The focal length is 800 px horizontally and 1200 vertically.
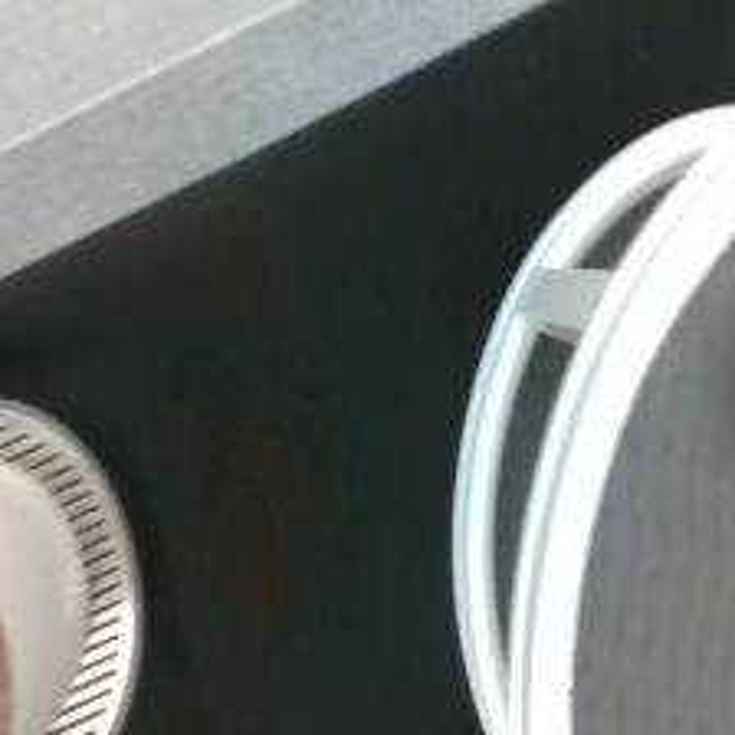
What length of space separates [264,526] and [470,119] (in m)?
0.187

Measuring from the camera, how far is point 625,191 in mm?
417

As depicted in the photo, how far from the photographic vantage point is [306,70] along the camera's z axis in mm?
433

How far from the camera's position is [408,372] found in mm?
444

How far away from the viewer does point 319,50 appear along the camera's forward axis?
0.433 metres

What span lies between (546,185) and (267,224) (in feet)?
0.503

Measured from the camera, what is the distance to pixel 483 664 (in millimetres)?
435

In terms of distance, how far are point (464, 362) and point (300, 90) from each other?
0.436ft

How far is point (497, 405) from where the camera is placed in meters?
0.424

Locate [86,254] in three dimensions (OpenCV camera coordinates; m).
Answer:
(-0.155, -0.040, 0.429)

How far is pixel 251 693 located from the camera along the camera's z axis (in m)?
0.446

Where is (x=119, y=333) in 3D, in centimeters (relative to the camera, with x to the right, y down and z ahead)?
(-13.8, -1.3, 43.2)

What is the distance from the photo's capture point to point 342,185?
0.436 meters

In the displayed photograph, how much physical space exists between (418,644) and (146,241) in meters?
0.209

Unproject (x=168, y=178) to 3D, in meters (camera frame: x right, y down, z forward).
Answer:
(-0.112, -0.067, 0.430)

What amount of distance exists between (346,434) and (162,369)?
0.333ft

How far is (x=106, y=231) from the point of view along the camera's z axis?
42.9 centimetres

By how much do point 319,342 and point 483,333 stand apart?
0.298 feet
